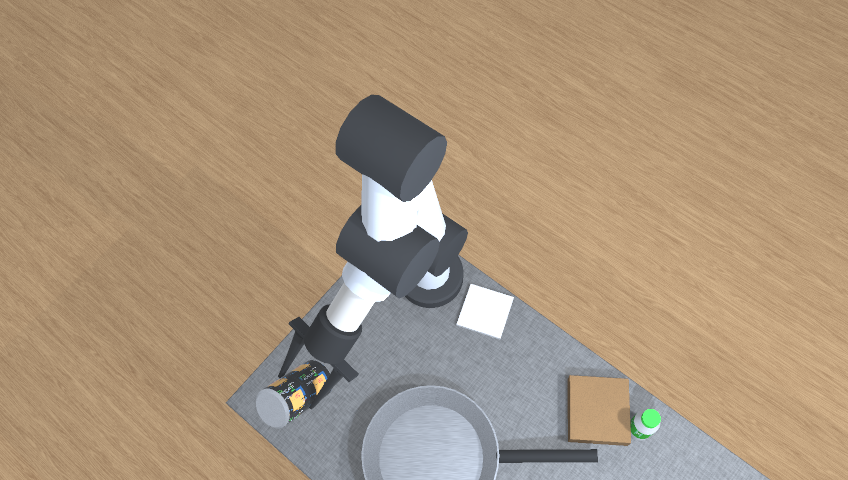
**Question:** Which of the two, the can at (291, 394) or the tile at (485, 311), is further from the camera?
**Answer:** The tile.

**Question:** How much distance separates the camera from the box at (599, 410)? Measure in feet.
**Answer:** 4.4 ft.

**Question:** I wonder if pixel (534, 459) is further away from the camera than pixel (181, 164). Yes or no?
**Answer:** No.

